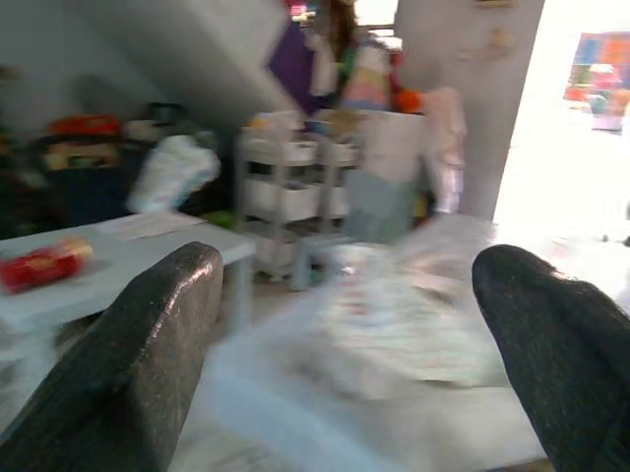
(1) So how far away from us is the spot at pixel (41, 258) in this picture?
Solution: 35.4 in
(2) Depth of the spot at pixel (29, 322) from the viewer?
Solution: 32.0 in
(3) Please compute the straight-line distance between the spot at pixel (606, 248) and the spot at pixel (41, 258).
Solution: 44.9 in
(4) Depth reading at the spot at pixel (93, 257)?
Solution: 42.3 in
